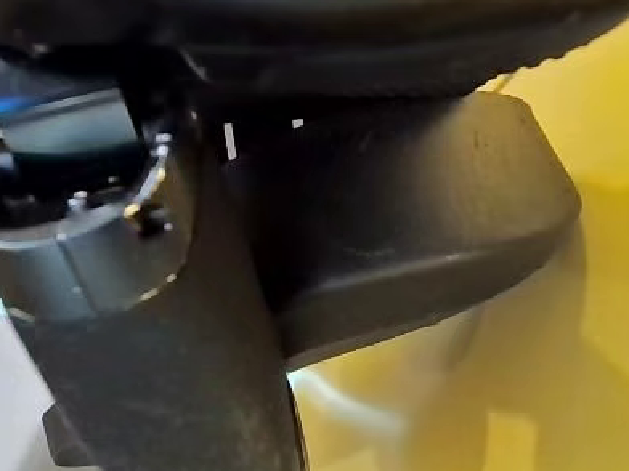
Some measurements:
* **depth at pixel x=544, y=44 (m):** 0.059
* **measured distance pixel x=496, y=412 to pixel x=113, y=441 (m):** 0.084
* **pixel x=138, y=415 distance to camera (m):** 0.062
* **depth to pixel x=496, y=412 (m):** 0.111
